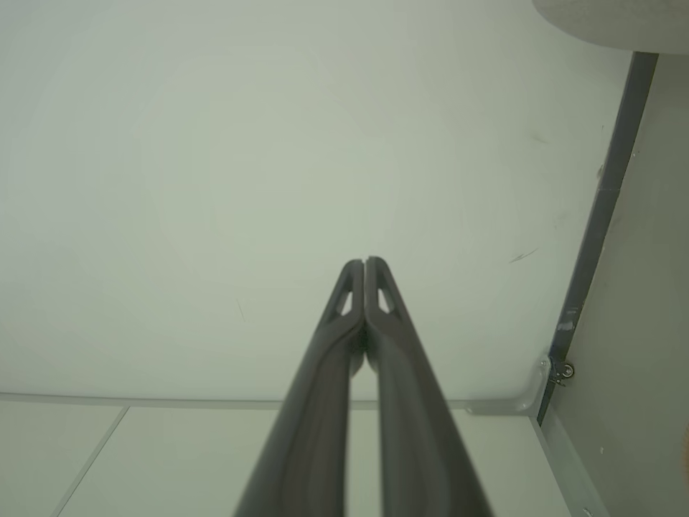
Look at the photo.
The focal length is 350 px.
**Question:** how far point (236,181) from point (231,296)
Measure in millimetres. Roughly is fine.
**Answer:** 305mm

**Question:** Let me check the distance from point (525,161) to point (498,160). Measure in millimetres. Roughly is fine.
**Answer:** 57mm

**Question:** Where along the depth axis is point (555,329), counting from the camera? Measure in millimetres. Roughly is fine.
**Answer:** 954mm

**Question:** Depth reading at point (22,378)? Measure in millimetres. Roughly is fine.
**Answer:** 1090mm

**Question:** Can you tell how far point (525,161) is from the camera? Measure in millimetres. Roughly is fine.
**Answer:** 748mm

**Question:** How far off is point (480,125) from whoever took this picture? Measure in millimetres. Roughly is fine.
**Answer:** 718mm

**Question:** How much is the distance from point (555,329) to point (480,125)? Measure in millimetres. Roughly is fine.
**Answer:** 598mm

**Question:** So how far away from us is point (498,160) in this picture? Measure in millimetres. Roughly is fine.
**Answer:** 748mm

